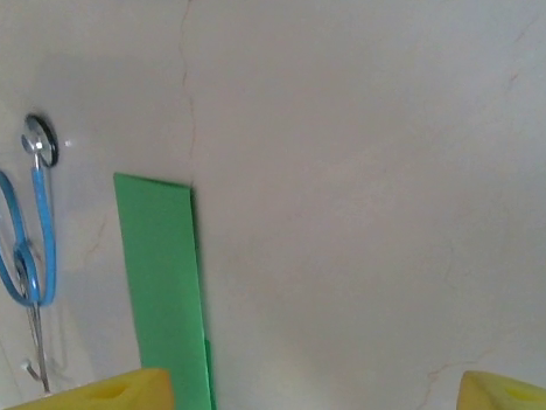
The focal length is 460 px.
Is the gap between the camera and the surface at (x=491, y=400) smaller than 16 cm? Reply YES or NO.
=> YES.
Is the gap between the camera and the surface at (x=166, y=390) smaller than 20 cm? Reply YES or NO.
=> YES.
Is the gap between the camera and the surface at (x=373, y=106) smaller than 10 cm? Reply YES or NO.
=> NO.
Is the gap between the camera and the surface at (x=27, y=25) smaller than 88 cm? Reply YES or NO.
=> YES.
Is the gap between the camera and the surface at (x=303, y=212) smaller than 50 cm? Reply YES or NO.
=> YES.
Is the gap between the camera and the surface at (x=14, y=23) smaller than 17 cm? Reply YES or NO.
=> NO.
